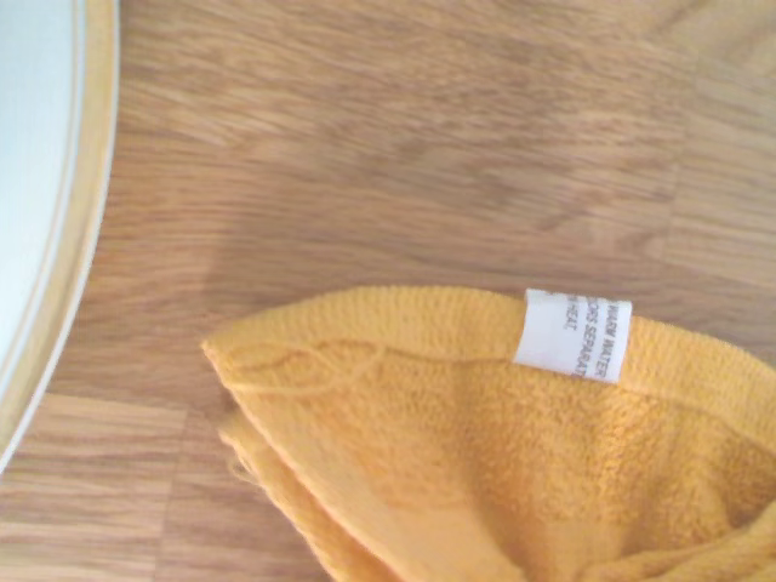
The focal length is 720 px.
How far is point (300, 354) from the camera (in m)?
0.14
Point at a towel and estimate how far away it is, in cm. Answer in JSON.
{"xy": [424, 457], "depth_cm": 14.7}
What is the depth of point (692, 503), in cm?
16.0
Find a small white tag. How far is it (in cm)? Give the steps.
Location: (575, 336)
Endpoints: (524, 325), (625, 343)
Size in the image = √((625 − 524)² + (343 − 325)²) = 103 px
Physical size ≈ 2.2 cm
Depth = focal length × physical size / size in the image = 720 × 2.2 / 103 = 15.4 cm
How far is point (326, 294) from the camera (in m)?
0.14
